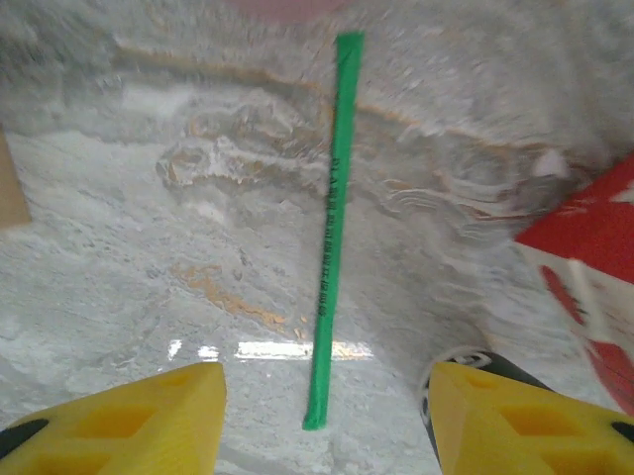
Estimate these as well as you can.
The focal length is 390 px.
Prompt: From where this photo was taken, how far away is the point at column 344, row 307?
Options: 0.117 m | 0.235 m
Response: 0.235 m

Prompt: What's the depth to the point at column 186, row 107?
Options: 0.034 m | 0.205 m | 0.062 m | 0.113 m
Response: 0.205 m

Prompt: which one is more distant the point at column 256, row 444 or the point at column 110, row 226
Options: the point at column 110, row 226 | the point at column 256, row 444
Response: the point at column 256, row 444

